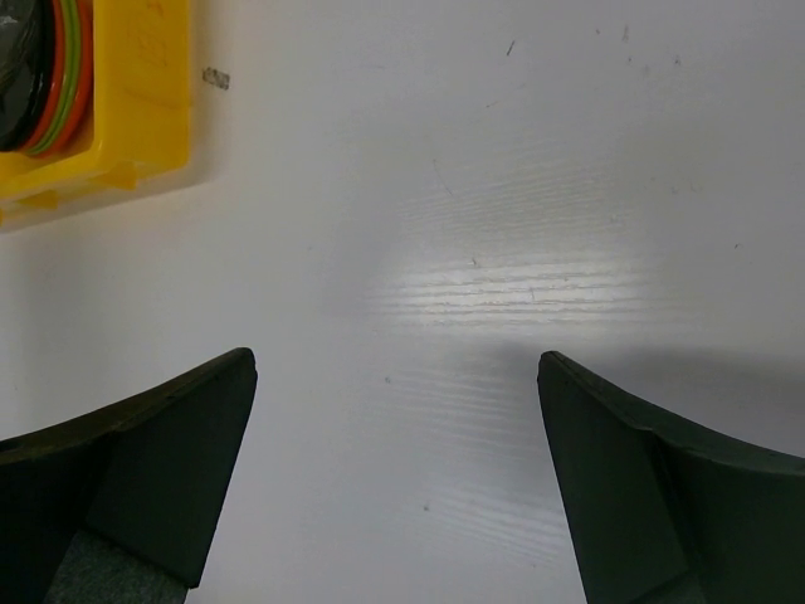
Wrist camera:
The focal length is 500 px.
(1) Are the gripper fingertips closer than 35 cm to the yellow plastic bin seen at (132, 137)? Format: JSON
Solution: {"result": true}
